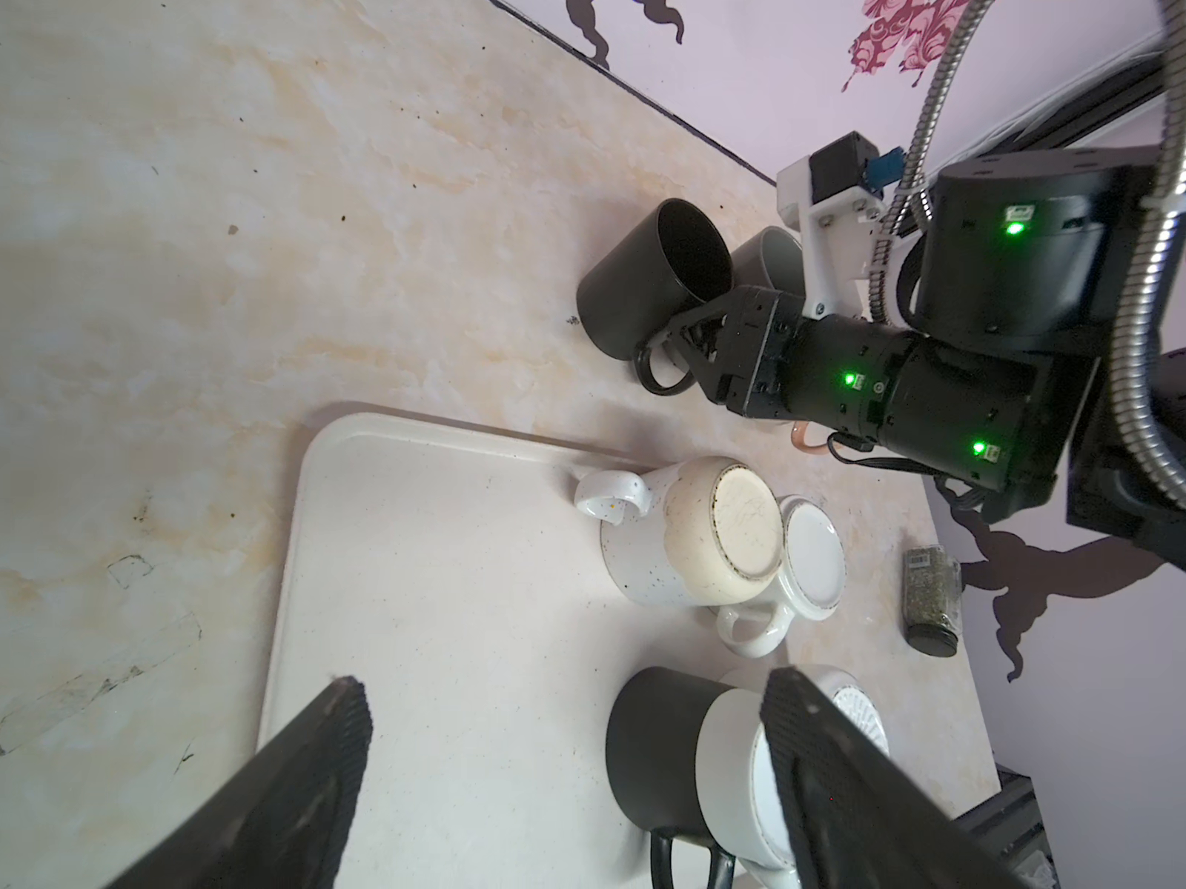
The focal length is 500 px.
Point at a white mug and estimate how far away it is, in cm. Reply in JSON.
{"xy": [691, 526], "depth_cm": 29.1}
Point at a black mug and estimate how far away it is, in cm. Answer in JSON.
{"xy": [667, 270], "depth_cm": 33.4}
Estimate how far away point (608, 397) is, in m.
0.403
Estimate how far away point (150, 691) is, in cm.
21.1
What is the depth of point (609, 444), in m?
0.390
